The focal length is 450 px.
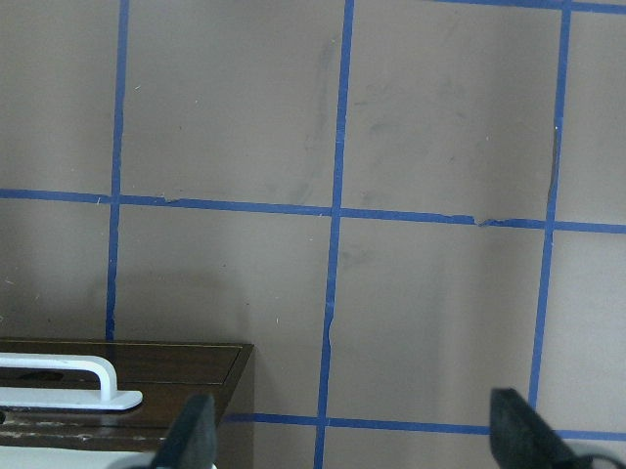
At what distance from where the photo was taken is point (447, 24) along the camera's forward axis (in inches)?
19.54

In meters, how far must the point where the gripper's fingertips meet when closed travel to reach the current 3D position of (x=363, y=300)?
0.355

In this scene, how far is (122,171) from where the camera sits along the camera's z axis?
50.3cm

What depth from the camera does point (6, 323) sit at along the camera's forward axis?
512 millimetres

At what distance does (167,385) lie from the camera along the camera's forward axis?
0.407 m

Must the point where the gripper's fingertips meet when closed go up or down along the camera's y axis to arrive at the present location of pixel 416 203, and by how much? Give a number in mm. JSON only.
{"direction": "up", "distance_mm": 92}

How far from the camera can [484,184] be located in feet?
1.660

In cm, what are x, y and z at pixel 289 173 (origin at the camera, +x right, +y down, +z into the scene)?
(-2.9, -6.8, 50.4)

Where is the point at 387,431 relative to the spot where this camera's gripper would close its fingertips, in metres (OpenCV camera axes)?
(0.071, 0.168, 0.360)

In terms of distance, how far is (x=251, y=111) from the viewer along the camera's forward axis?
50.0 cm

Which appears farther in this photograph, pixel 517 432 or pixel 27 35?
pixel 27 35

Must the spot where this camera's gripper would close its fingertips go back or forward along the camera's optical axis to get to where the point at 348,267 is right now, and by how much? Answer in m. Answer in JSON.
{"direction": "forward", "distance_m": 0.350}

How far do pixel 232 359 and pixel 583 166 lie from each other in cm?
43.7

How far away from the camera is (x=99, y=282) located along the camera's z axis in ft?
1.673

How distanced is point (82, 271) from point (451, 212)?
0.417m

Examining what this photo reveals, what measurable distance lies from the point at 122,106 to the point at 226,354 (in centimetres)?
29.4

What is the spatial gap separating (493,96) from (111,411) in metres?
0.487

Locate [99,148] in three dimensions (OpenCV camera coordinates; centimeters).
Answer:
(-23.8, -9.6, 50.1)

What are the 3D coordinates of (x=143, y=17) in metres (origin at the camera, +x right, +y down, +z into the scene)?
(-0.187, -0.237, 0.494)

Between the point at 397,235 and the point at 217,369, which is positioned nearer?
the point at 217,369

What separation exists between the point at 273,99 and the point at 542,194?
317mm

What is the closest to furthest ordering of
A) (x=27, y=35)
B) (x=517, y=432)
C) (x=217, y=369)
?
(x=517, y=432) < (x=217, y=369) < (x=27, y=35)

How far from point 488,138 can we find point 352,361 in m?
0.292

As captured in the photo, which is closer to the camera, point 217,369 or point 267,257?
point 217,369

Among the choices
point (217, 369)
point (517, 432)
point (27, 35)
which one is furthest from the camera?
point (27, 35)

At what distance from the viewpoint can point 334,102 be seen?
1.641 ft

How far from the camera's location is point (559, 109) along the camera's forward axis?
50.2 cm
